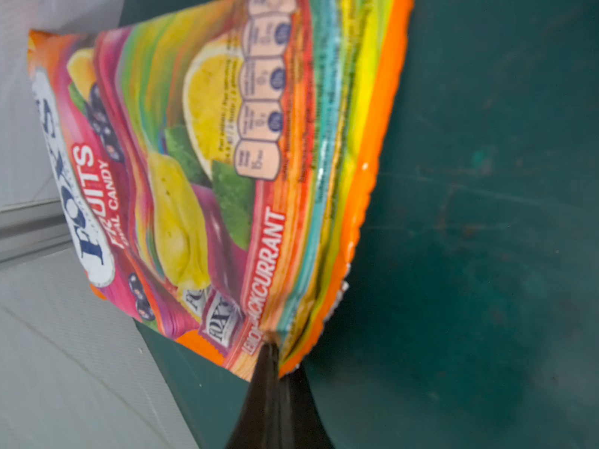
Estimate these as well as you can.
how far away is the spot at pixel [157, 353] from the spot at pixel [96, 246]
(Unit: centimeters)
11.0 centimeters
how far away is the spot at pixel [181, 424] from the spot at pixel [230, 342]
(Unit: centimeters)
16.0 centimeters
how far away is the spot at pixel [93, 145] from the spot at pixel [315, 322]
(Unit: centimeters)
10.2 centimeters
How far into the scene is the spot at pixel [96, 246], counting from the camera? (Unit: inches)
4.3 inches
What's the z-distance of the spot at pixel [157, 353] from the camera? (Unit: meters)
0.183 meters
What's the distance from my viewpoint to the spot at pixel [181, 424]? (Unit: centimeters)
19.3 centimeters
